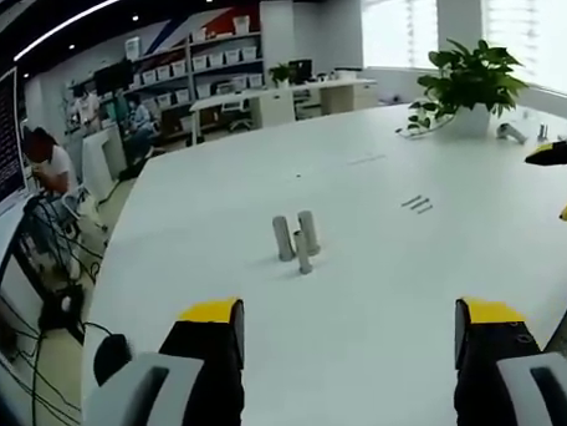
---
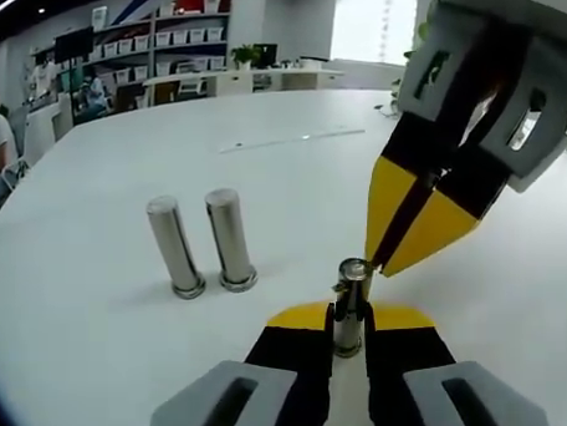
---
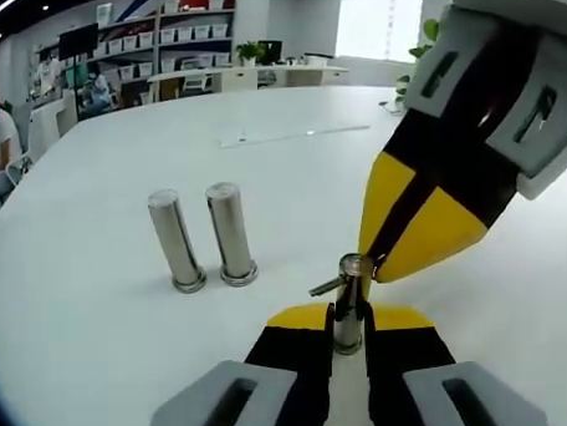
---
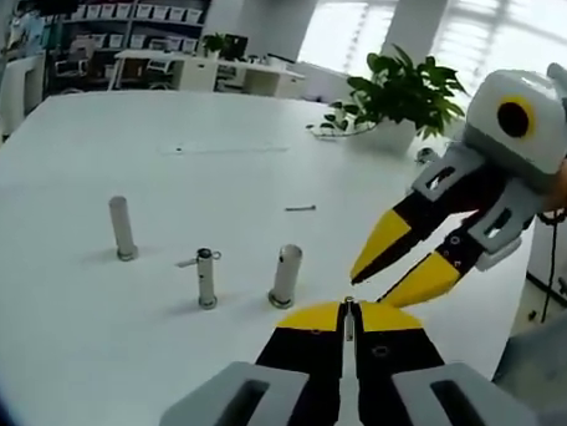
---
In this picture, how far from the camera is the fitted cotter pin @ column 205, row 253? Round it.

Somewhere near 0.2 m.

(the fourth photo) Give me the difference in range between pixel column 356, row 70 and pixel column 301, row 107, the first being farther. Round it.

1.9 m, approximately.

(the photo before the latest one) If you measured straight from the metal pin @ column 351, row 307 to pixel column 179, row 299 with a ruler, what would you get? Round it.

That's roughly 0.1 m.

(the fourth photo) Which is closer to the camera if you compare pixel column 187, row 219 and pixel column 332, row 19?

Pretty sure it's pixel column 187, row 219.

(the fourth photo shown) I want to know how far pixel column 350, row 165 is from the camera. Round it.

0.6 m or so.

